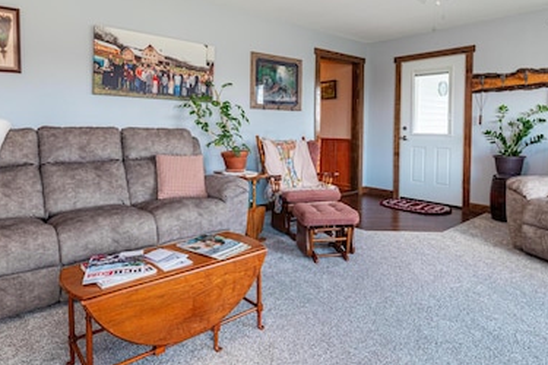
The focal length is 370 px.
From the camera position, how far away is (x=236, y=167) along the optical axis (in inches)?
146

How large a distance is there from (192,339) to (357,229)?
2329 mm

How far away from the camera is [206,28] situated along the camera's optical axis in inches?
150

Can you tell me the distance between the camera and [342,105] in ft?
20.1

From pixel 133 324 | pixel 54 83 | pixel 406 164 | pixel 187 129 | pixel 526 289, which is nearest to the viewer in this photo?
pixel 133 324

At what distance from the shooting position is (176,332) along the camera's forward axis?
170 centimetres

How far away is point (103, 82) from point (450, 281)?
3.26 meters

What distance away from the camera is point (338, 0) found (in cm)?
370

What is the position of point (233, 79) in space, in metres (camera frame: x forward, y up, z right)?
(4.12, 1.20, -0.46)

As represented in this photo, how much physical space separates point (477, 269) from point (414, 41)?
11.5 ft

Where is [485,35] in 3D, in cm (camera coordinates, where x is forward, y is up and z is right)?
(442, 184, 263)

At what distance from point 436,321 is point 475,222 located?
97.8 inches

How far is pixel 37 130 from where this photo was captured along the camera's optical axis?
9.27ft

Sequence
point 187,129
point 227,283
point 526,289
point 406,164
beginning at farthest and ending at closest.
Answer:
point 406,164 > point 187,129 > point 526,289 > point 227,283

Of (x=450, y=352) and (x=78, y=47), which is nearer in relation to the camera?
(x=450, y=352)

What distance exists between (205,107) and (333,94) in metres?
3.06

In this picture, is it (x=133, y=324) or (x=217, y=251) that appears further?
(x=217, y=251)

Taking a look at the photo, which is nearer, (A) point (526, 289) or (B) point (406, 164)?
(A) point (526, 289)

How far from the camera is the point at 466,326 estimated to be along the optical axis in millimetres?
2092

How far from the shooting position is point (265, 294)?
2.45 m

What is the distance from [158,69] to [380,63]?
351 cm

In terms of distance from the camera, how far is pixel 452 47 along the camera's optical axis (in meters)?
4.74

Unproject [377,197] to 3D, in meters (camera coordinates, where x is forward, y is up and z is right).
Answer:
(5.66, -0.19, 1.57)
